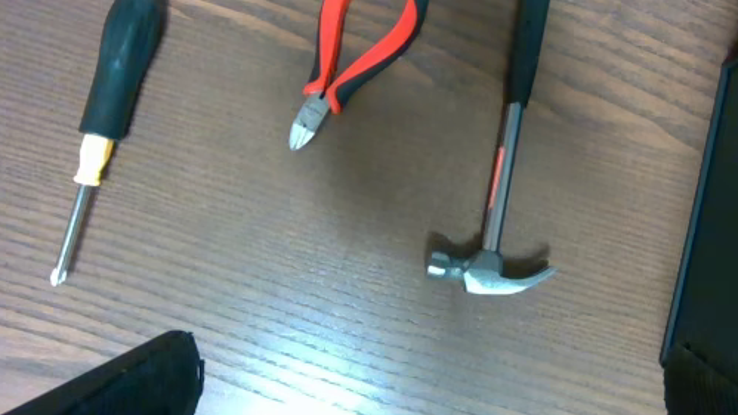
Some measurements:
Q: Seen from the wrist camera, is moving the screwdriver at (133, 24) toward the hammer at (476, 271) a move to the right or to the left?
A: right
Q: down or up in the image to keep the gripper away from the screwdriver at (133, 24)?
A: down
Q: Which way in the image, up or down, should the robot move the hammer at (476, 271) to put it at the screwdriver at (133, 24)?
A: up
